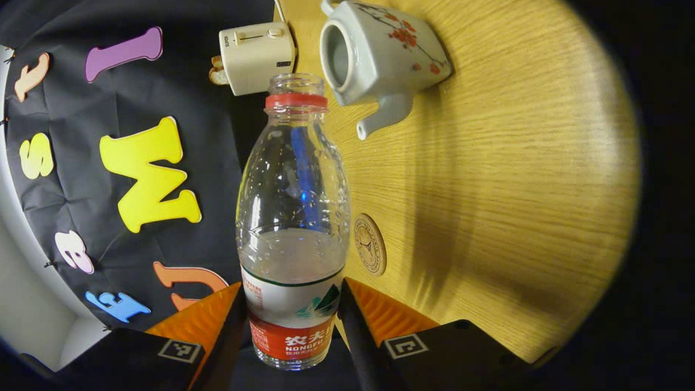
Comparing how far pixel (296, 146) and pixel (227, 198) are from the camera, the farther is pixel (227, 198).
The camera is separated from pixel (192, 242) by twenty-two inches.
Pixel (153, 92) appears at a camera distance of seventeen inches.
